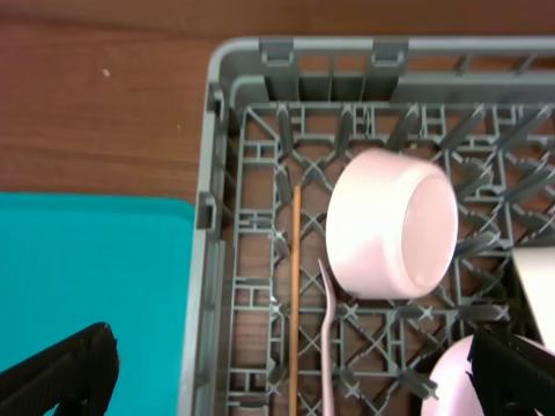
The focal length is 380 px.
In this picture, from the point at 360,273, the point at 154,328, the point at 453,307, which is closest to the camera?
the point at 360,273

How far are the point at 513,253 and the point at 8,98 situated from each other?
53.6 cm

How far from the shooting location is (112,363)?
9.6 centimetres

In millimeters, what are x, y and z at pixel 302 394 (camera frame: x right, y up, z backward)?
(22, -160, -321)

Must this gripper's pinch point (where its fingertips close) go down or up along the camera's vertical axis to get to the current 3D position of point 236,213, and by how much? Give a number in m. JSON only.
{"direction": "up", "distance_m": 0.029}

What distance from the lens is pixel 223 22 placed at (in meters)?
0.437

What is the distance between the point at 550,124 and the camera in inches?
14.35

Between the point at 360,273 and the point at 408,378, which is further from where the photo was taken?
the point at 408,378

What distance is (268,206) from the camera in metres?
0.371

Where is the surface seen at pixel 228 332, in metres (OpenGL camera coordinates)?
(-0.042, -0.107, -0.326)

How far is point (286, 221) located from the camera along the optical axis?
14.30 inches

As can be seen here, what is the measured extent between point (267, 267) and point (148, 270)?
0.383 feet

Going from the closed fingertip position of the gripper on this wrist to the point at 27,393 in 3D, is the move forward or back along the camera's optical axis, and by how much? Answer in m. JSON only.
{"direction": "back", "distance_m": 0.029}

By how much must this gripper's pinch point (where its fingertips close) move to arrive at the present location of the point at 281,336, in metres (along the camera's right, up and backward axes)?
(0.000, -0.080, -0.238)

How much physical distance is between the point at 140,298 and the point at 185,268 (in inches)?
2.00

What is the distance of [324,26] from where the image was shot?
415mm

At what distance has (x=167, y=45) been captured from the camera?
0.444 meters

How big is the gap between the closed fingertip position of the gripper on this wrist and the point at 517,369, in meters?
0.050

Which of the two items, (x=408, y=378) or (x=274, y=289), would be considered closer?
(x=408, y=378)

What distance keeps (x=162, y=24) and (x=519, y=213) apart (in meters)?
0.438

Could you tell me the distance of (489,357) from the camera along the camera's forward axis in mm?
84

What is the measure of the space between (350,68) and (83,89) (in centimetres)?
30.8

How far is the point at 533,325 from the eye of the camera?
0.220 metres

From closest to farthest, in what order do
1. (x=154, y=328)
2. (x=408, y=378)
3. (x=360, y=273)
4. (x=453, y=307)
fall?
(x=360, y=273) → (x=408, y=378) → (x=453, y=307) → (x=154, y=328)

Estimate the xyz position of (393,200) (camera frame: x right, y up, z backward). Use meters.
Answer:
(0.075, 0.005, -0.237)

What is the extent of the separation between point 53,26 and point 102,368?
1.673 ft

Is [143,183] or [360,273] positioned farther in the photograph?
[143,183]
